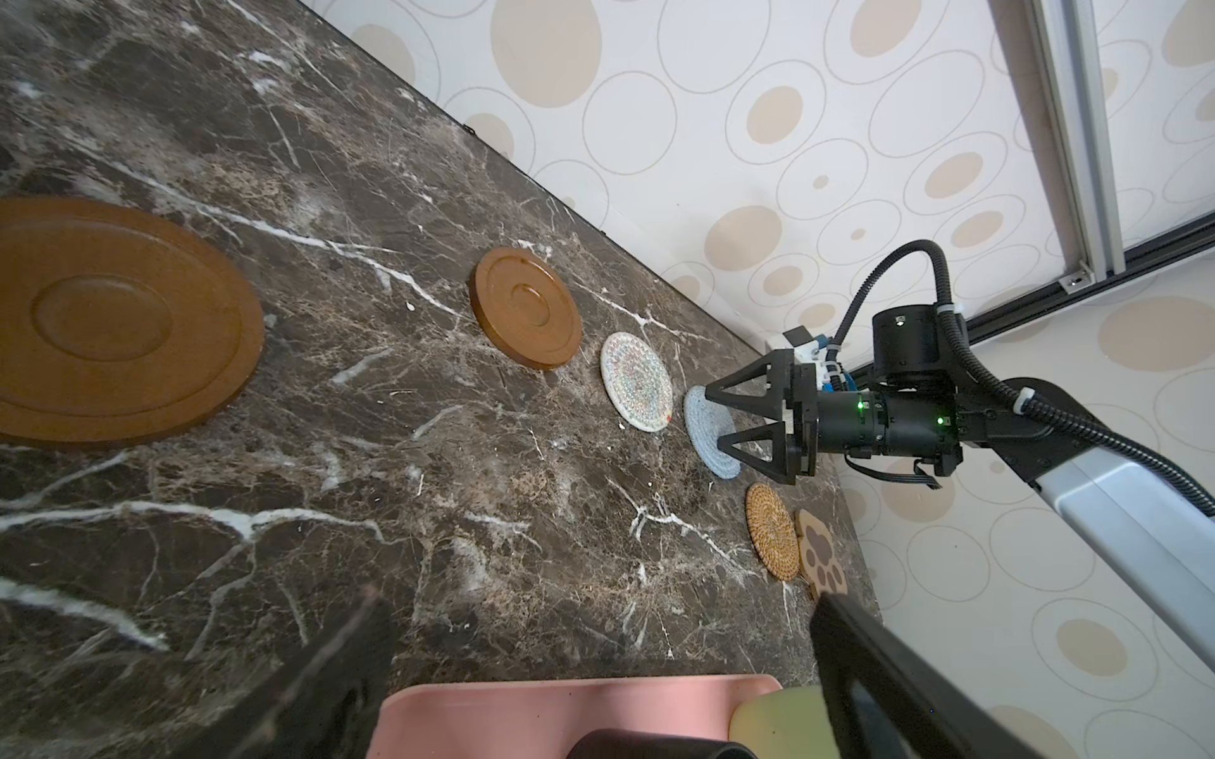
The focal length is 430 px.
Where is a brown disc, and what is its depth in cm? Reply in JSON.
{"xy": [133, 327], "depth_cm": 19.3}
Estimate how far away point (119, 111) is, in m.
0.228
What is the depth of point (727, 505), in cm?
47.5
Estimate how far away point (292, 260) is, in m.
0.258
